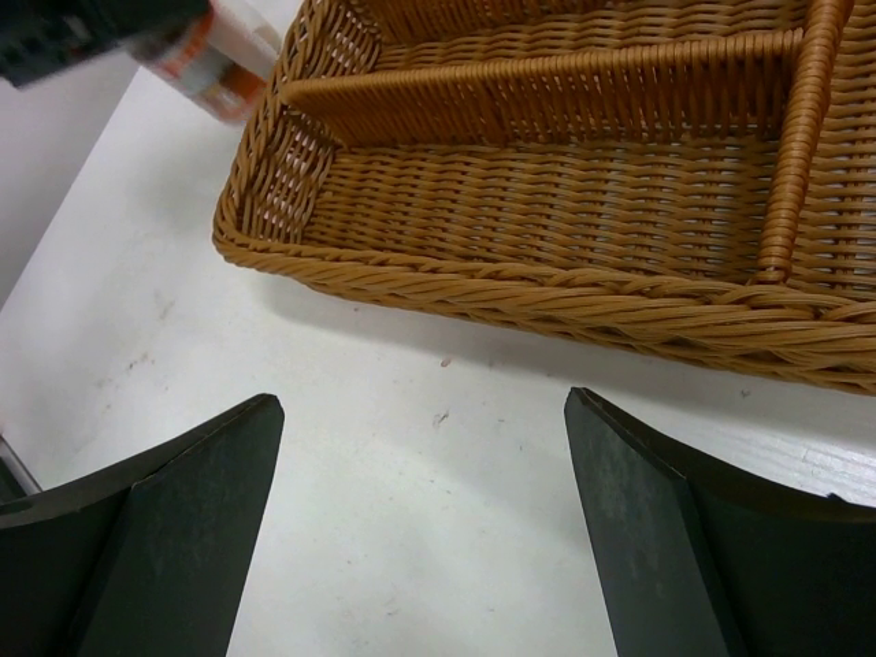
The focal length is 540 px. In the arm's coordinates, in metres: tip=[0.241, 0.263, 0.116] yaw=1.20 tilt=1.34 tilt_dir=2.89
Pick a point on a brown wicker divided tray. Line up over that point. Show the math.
Brown wicker divided tray: at (637, 174)
Spot straight below the gripper: (542, 463)
Error right in the image ≈ 0.061 m
Error up in the image ≈ 0.117 m
Image right, in the arm's axes = (cos(yaw), sin(yaw)) = (cos(1.20), sin(1.20)) = (0.362, 0.932)
Image up, in the arm's axes = (-sin(yaw), cos(yaw)) = (-0.932, 0.362)
Move = error right × image right + error up × image up = 0.061 × (0.362, 0.932) + 0.117 × (-0.932, 0.362) = (-0.087, 0.099) m
Target = tip + move = (0.241, 0.263) + (-0.087, 0.099) = (0.154, 0.362) m
Distance to move = √((-0.087)² + 0.099²) = 0.132 m
Lined up before moving (within 0.02 m)? 0.132 ≥ 0.02, so no
